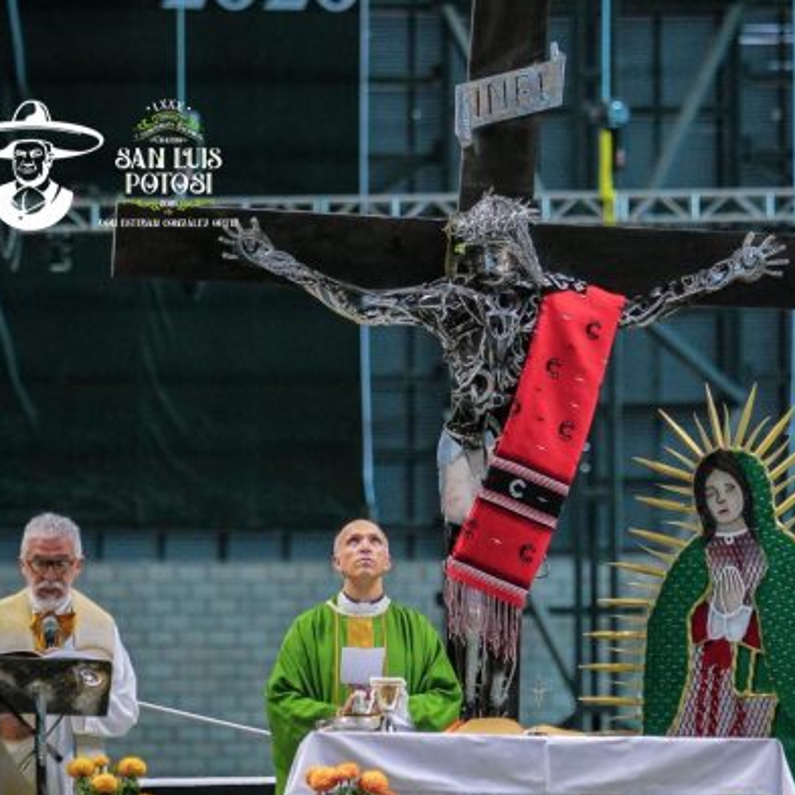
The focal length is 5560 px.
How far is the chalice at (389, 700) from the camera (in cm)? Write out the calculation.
Opposite edges: (387, 676), (392, 731)
True span ≈ 14.9 cm
Span in pixels = √((392 - 387)² + (731 - 676)²) = 55 px
Distance from the camera = focal length × true span / span in pixels = 5560 × 14.9 / 55 = 1506.3 cm
